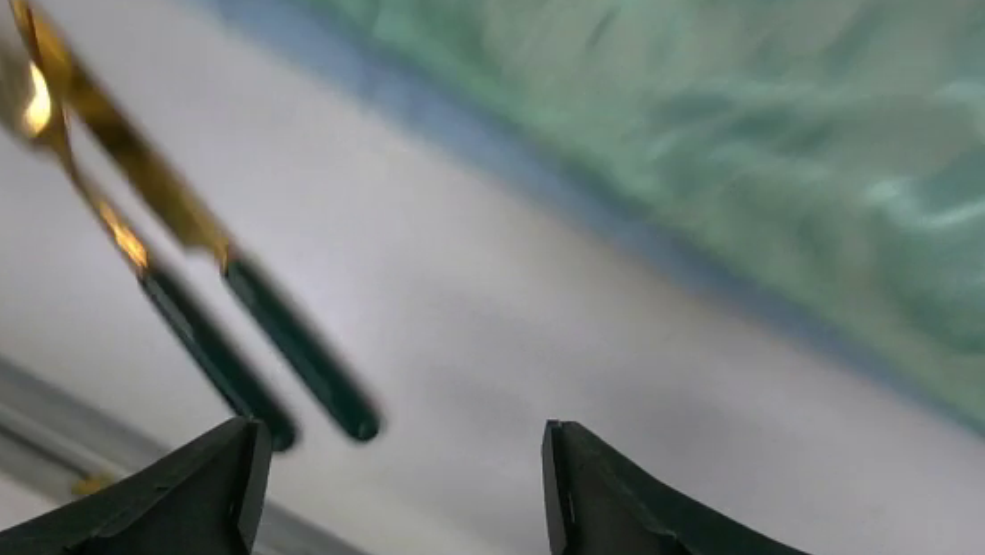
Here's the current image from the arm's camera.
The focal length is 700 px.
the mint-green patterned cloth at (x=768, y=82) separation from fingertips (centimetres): 15.7
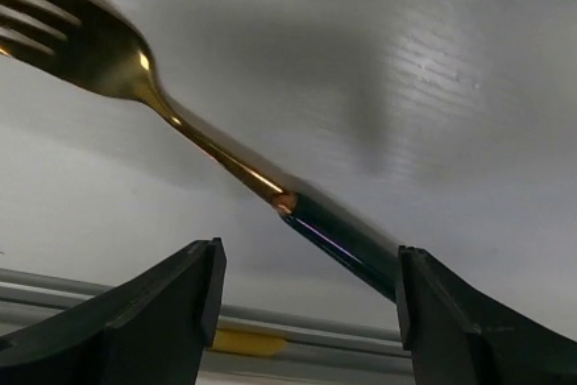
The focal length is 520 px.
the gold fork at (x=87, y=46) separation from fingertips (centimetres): 7.8
